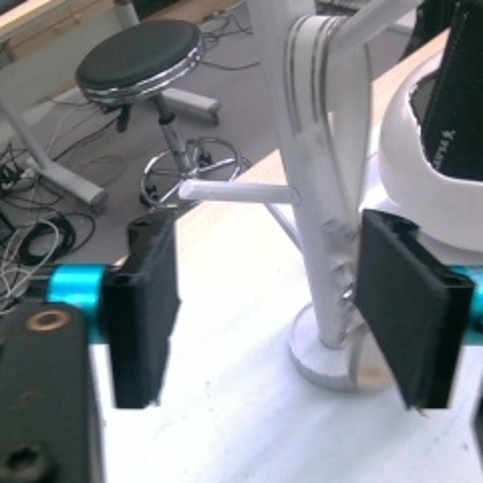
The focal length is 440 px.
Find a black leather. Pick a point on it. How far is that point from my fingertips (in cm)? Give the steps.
Where the fingertips would meet: pixel (269, 266), depth ≈ 11.2 cm
Black leather: pixel (139, 53), depth ≈ 97.2 cm
Ahead = object depth − fingertip depth = 97.2 − 11.2 = 86.0 cm
Right of the fingertips ≈ -20.7 cm
Down from the fingertips ≈ -42.5 cm
Straight-line distance = √(ahead² + right² + down²) = √(86.0² + (-20.7)² + (-42.5)²) = 98.1 cm
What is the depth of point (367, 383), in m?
0.249
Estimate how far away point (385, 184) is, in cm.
26.8
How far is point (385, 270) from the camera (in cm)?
9.7
